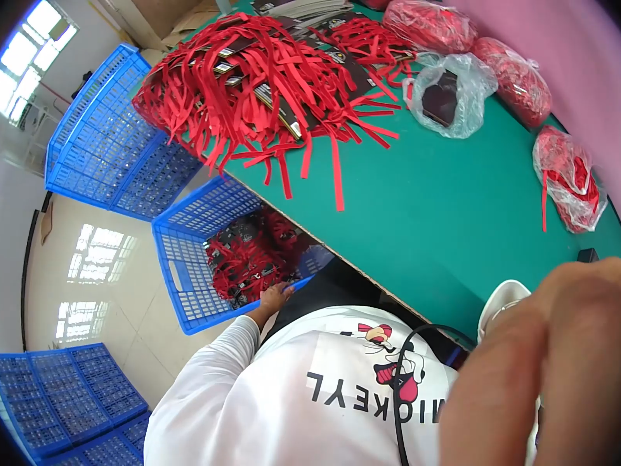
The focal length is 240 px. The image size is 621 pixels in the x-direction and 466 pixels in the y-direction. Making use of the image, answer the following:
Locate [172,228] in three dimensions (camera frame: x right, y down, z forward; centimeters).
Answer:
(-70.1, -2.3, 105.9)

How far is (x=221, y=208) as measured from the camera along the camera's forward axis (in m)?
1.131

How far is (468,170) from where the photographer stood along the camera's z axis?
1.190ft

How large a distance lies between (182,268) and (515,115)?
138.0cm

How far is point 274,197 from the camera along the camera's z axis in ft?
1.256

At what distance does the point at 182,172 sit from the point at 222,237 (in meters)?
0.704

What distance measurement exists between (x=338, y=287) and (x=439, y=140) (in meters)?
0.382

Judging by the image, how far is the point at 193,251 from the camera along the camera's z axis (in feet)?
3.972

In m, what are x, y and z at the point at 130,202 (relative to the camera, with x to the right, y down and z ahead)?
(-1.361, -0.232, 1.400)

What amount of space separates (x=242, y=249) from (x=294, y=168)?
2.858 ft

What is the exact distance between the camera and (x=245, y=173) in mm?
400

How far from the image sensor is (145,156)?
1.204 metres

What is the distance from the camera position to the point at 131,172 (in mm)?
1181

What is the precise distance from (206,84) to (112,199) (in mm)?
1456

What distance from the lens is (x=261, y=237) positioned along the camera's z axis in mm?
1088

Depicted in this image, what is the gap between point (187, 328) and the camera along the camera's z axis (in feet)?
2.685

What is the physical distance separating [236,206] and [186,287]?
478 millimetres

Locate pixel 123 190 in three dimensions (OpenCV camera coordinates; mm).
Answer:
(-1249, -283, 1197)
